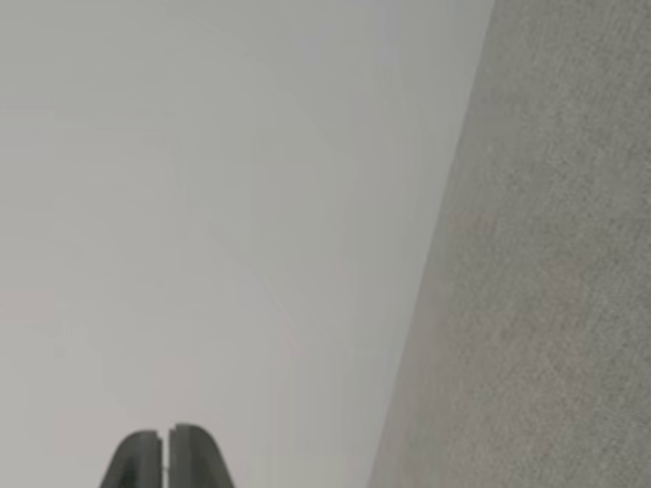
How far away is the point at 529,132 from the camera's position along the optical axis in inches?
13.10

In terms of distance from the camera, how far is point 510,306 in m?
0.331

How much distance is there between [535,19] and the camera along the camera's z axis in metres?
0.340

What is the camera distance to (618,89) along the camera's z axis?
0.268 meters

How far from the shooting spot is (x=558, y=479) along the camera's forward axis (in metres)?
0.280

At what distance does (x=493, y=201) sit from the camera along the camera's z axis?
36.1 centimetres

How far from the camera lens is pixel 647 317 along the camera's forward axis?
0.240m

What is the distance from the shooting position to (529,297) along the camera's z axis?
315mm
